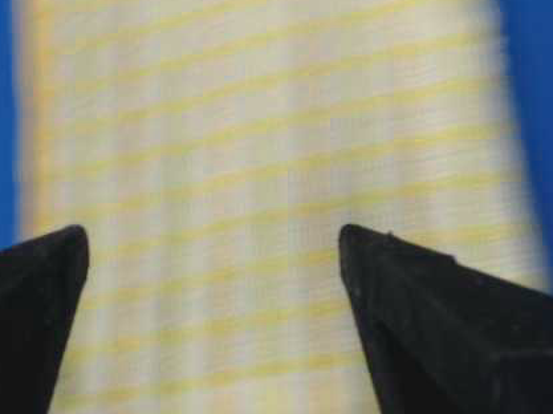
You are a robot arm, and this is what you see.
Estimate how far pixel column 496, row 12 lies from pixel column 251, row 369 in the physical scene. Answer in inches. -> 4.6
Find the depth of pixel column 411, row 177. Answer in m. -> 0.229
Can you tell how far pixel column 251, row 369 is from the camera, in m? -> 0.225
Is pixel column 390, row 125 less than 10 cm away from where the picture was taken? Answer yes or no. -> No.
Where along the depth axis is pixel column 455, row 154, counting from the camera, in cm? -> 22.9
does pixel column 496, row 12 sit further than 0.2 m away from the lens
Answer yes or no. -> Yes.
